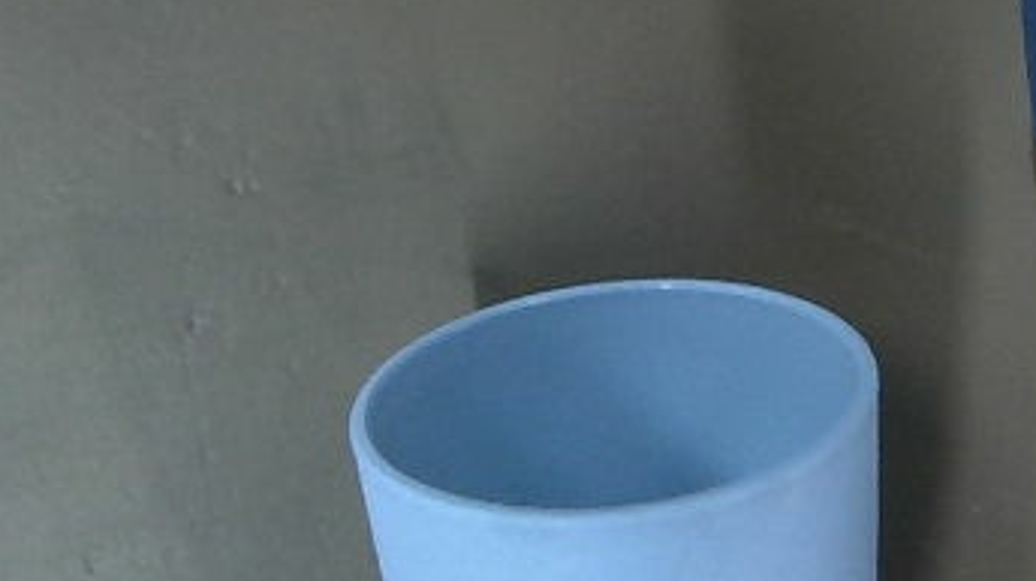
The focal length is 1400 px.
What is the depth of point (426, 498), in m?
0.185
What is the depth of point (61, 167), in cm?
23.6
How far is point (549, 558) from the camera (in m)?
0.178
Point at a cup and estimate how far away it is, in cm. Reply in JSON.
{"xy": [618, 474], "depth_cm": 24.9}
